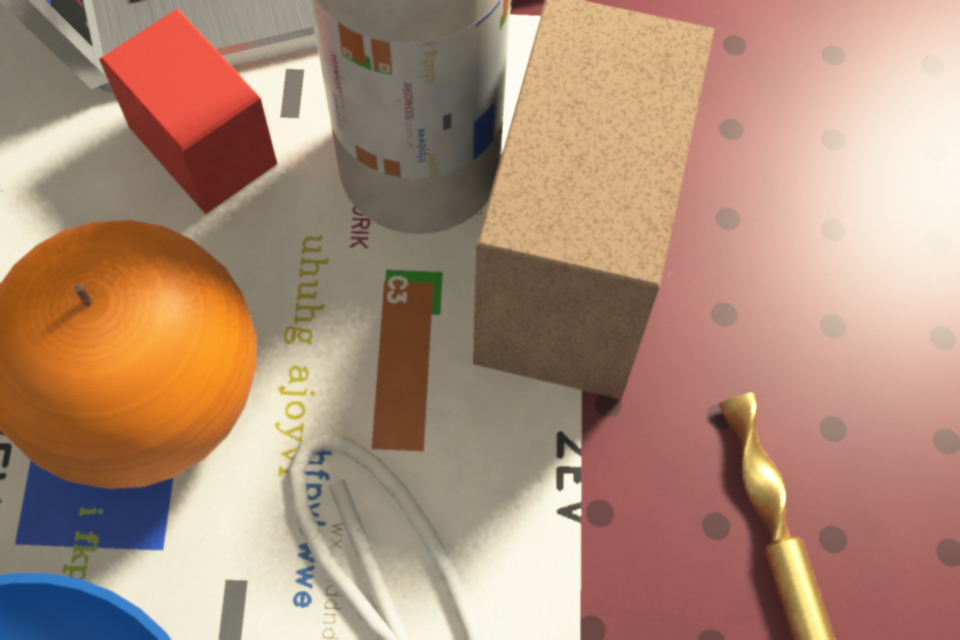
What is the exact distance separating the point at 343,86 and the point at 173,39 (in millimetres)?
84

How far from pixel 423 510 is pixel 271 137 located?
15.4cm

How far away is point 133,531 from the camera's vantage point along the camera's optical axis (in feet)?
1.363

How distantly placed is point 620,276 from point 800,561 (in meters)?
0.118

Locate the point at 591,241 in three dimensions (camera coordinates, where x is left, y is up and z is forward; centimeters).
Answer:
(-3.1, 2.2, 35.7)

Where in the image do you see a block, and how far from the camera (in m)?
[191,110], 0.427 m

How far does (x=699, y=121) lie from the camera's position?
481 millimetres

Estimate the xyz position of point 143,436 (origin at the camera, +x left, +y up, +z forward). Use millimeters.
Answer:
(97, -34, 368)

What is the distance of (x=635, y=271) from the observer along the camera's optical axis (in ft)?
1.160

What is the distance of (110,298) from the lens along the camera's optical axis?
36.4 centimetres

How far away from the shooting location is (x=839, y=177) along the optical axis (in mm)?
473

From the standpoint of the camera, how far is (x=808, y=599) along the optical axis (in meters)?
0.398

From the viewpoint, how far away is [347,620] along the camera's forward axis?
1.329 ft

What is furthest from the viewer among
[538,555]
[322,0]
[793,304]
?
[793,304]

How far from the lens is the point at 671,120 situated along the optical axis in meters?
0.373

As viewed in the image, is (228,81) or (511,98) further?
(511,98)

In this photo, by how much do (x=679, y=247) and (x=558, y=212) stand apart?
111mm

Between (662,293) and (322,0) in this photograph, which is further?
(662,293)
